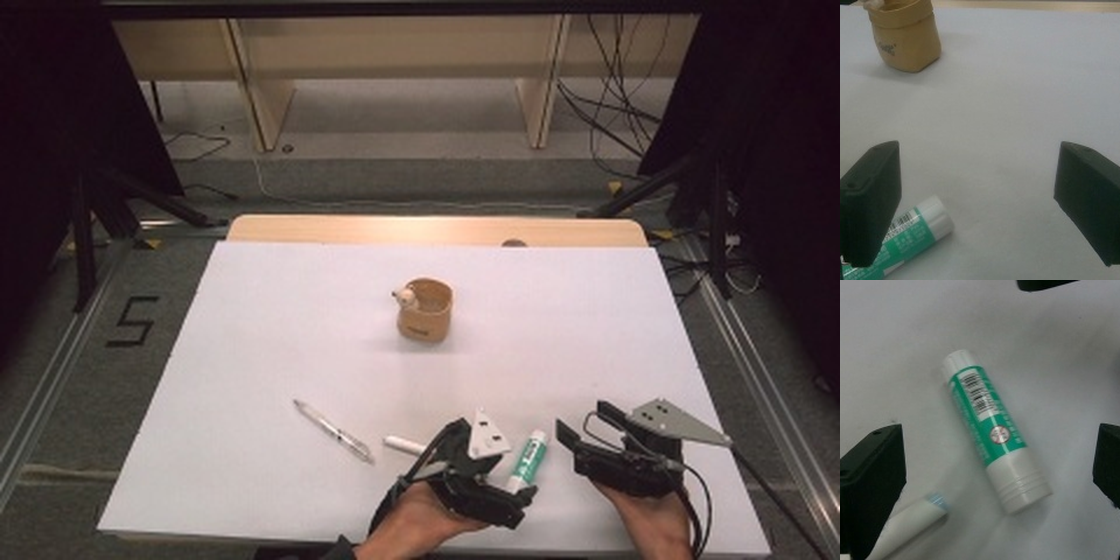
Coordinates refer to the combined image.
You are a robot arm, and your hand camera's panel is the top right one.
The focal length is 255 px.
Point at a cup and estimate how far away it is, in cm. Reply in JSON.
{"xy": [903, 35], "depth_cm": 28.4}
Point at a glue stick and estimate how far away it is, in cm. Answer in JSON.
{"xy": [909, 232], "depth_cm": 14.6}
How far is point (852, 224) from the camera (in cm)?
6.6
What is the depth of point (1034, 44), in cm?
32.3
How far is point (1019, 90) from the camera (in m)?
0.262
